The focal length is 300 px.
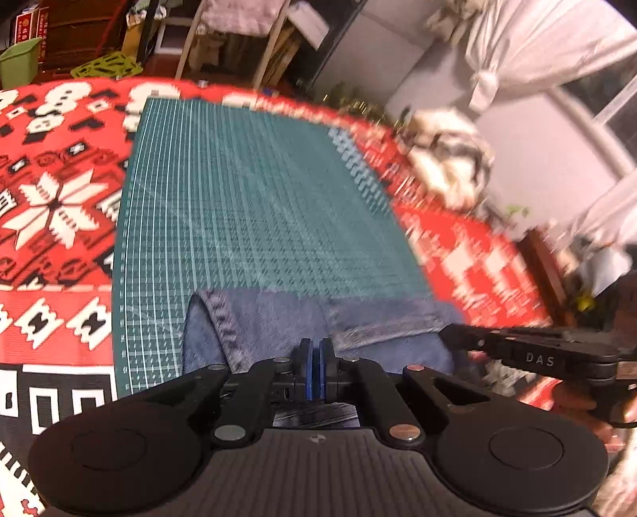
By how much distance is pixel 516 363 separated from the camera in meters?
0.162

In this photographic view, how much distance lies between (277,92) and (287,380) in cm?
164.1

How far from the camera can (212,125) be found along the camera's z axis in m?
0.296

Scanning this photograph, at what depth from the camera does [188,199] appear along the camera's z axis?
23.1 cm

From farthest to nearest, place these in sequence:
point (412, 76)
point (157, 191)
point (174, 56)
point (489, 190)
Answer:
point (412, 76) → point (174, 56) → point (489, 190) → point (157, 191)

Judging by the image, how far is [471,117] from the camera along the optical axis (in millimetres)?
1221

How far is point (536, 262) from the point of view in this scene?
2.420 feet

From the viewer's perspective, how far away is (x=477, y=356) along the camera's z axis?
0.976 ft

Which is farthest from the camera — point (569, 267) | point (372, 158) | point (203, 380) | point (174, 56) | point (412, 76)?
point (412, 76)

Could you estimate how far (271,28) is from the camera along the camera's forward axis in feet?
2.681

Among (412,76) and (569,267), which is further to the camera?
(412,76)

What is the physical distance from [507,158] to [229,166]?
135.1 centimetres

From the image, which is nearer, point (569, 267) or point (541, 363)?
point (541, 363)

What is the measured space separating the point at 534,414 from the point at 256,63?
1657mm

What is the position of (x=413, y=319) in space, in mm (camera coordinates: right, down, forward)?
(76, 34, 229)

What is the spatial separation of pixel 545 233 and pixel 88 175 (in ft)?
3.571

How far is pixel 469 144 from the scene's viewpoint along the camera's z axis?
406 millimetres

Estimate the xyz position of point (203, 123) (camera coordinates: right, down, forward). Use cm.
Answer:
(-13.4, -17.9, 29.2)

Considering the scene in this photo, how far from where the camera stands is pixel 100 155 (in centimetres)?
20.7

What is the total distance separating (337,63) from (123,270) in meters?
1.623

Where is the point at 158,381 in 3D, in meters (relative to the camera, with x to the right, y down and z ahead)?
(-0.098, 0.064, 0.154)

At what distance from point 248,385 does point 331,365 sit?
0.040m

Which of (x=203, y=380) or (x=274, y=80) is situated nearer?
(x=203, y=380)
